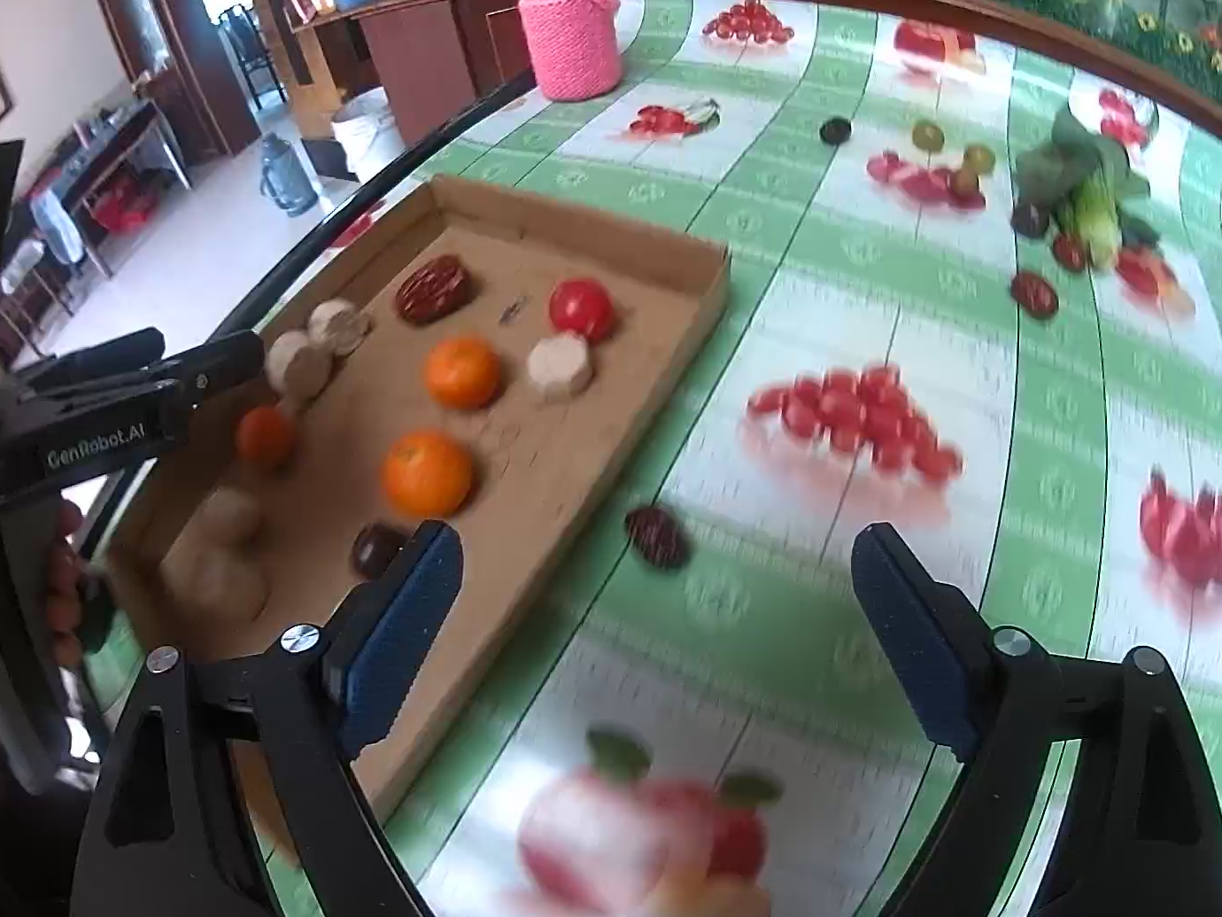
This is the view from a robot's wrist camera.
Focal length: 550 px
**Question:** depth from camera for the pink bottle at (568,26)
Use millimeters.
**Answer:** About 368 mm

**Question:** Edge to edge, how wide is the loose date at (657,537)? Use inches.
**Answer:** About 0.7 in

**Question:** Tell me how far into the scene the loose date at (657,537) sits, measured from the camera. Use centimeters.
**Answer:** About 18.3 cm

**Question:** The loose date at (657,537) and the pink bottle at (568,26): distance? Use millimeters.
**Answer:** About 390 mm

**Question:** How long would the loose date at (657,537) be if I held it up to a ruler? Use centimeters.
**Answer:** About 2.7 cm

